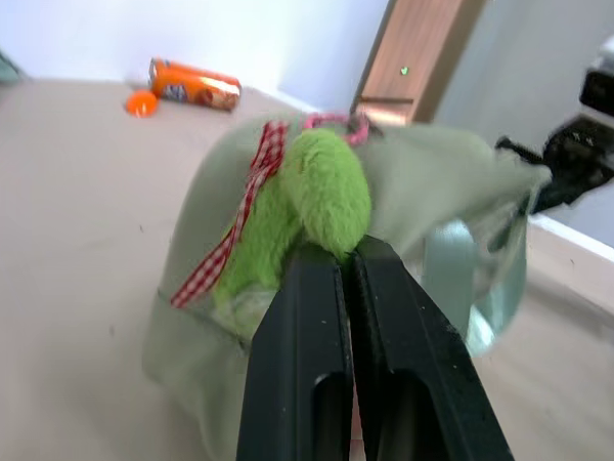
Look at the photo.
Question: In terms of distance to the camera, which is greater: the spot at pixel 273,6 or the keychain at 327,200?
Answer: spot at pixel 273,6

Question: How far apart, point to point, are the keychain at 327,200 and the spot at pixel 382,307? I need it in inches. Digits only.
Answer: 1.1

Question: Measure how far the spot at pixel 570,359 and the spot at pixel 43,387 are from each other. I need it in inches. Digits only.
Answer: 15.8

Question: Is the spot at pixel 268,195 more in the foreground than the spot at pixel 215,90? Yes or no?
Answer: yes

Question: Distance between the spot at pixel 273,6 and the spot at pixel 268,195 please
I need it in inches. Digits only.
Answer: 34.7

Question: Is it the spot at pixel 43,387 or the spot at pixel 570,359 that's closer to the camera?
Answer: spot at pixel 43,387

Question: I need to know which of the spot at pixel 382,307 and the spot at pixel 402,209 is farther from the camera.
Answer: spot at pixel 402,209

